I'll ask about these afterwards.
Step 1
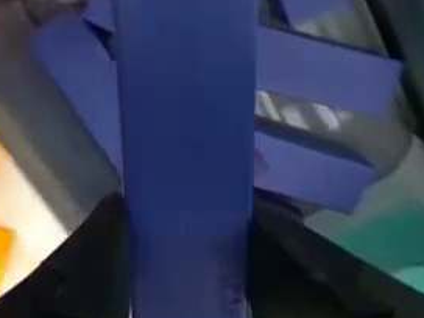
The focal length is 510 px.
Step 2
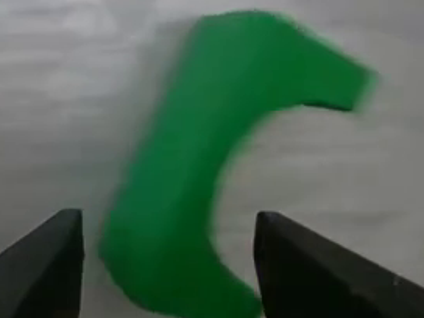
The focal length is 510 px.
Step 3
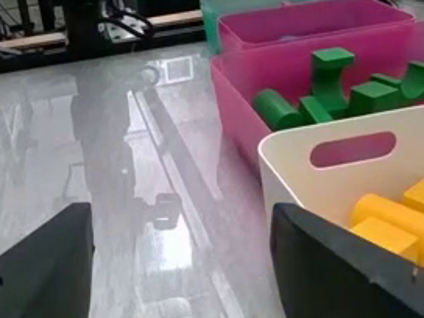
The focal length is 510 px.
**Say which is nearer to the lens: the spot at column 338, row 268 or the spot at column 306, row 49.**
spot at column 338, row 268

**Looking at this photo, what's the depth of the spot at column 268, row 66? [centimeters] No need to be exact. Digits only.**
52

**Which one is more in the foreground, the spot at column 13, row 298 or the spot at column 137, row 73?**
spot at column 13, row 298

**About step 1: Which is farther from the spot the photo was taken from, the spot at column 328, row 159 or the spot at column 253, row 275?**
spot at column 328, row 159

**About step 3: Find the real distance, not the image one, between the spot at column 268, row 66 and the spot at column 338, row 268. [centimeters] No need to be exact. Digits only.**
46

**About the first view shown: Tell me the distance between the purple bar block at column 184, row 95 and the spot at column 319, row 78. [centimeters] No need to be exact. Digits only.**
13

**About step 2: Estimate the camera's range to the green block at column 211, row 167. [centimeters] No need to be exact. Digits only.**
11

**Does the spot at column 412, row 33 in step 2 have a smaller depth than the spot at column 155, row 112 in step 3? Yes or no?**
yes

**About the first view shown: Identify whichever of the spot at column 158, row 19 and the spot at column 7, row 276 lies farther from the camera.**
spot at column 7, row 276

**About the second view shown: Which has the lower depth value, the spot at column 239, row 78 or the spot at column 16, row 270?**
spot at column 16, row 270

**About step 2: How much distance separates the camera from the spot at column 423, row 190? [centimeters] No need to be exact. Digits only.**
17

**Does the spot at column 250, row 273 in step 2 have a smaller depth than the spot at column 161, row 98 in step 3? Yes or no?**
yes

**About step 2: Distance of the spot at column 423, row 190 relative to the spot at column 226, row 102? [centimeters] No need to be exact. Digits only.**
9

